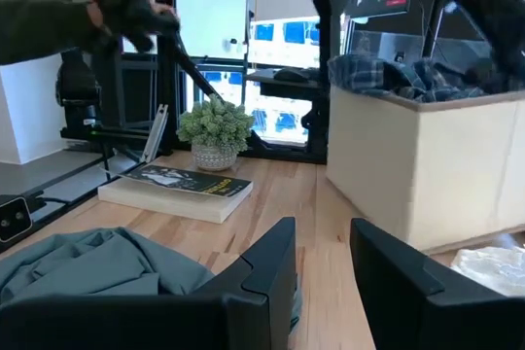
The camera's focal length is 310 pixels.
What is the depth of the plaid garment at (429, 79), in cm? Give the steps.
Actual span ≈ 28.0 cm
Endpoints: (330, 76), (524, 83)
Apparent span = √((524 - 330)² + (83 - 76)²) = 194 px
Depth = focal length · actual span / apparent span = 310 · 28.0 / 194 = 44.7 cm
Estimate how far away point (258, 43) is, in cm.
346.0
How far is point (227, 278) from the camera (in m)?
0.06
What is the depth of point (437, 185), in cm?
38.2
